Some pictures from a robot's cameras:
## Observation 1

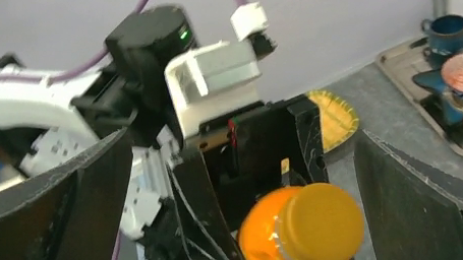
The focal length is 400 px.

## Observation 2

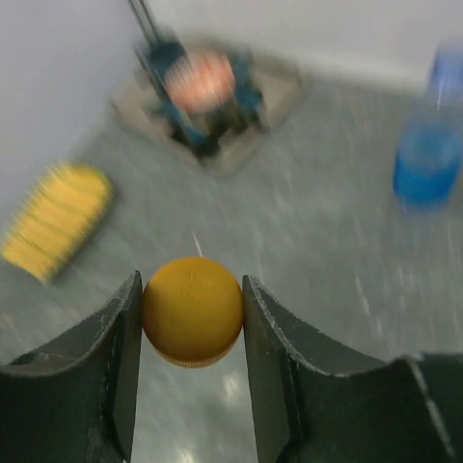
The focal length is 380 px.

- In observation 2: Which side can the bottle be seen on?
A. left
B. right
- B
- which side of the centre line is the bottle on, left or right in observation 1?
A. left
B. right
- B
